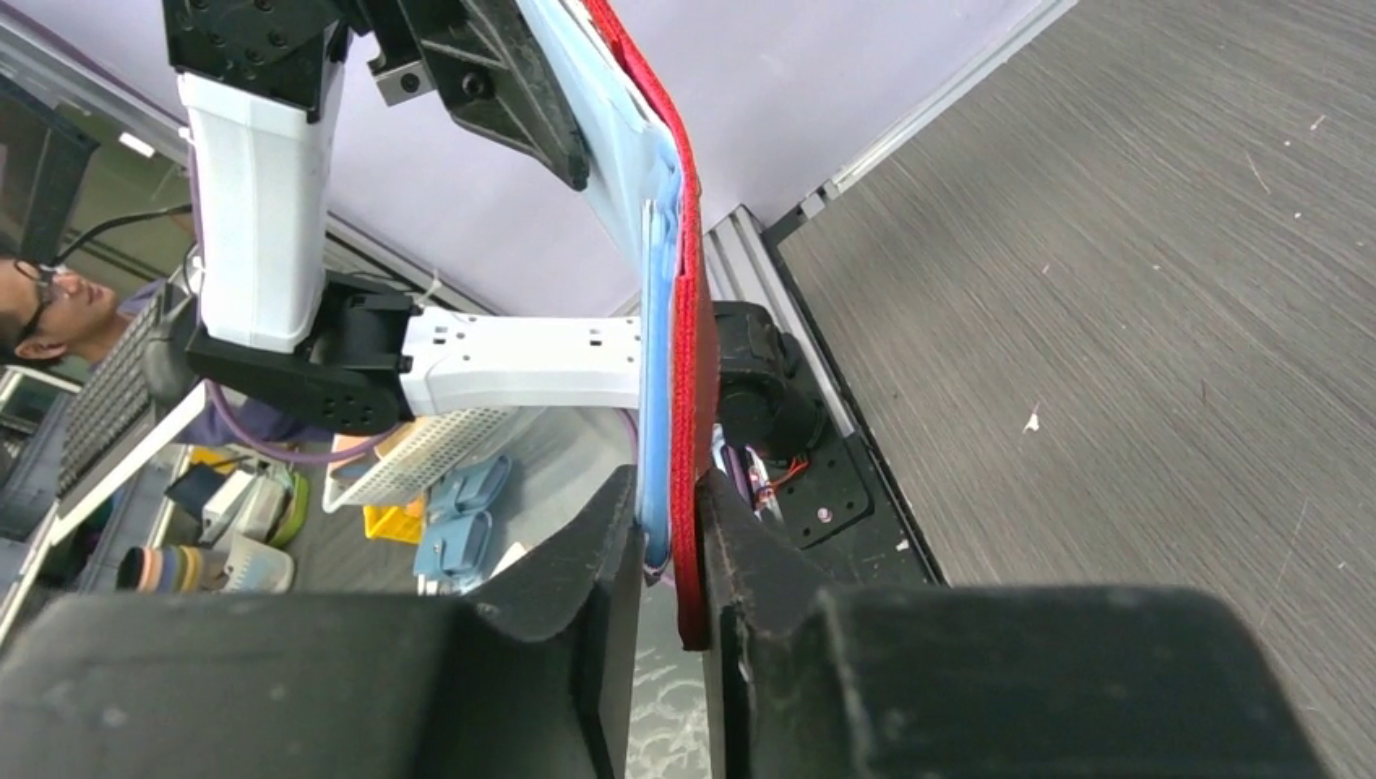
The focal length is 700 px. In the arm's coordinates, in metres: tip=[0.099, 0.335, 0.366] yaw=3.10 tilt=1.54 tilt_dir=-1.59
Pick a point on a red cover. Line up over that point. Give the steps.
Red cover: at (690, 390)
Spot straight below the gripper: (1098, 748)
Offset right in the picture ≈ 0.026 m, after correcting for the viewing angle (in raw pixels, the point is left of the landing spot)
Offset up in the picture ≈ -0.002 m
Picture right, in the arm's axes = (cos(yaw), sin(yaw)) = (cos(3.10), sin(3.10)) = (-0.999, 0.042)
Picture up, in the arm's axes = (-sin(yaw), cos(yaw)) = (-0.042, -0.999)
Move = offset right × picture right + offset up × picture up = 0.026 × (-0.999, 0.042) + (-0.002) × (-0.042, -0.999) = (-0.026, 0.003) m
Goal = tip + move = (0.099, 0.335) + (-0.026, 0.003) = (0.073, 0.338) m
Distance to move = √((-0.026)² + 0.003²) = 0.026 m
Lined up to begin with (within 0.02 m)? 0.026 ≥ 0.02, so no
